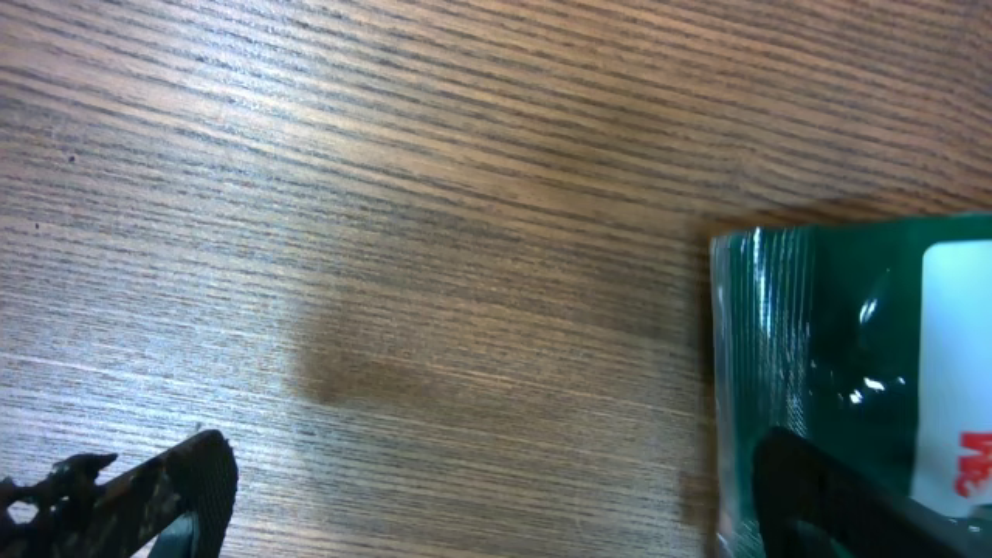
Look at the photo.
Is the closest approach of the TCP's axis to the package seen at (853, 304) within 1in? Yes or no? No
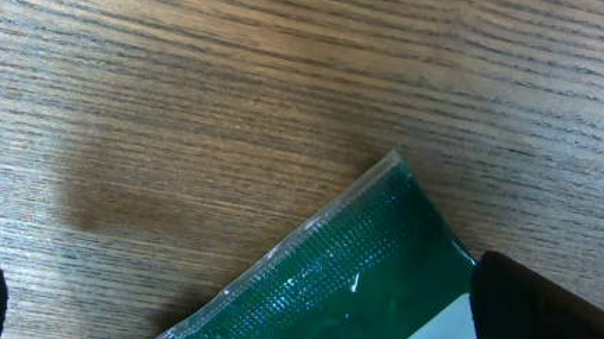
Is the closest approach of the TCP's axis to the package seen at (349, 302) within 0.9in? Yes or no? No
